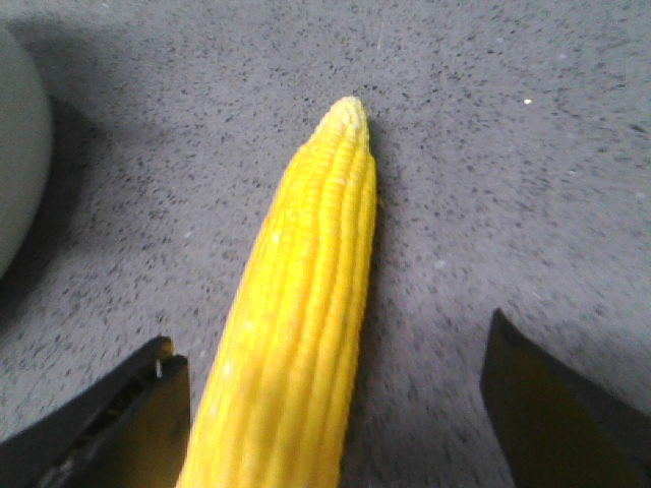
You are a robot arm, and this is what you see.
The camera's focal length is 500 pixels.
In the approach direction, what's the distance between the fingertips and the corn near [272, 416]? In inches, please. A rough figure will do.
1in
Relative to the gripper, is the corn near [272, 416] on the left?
yep
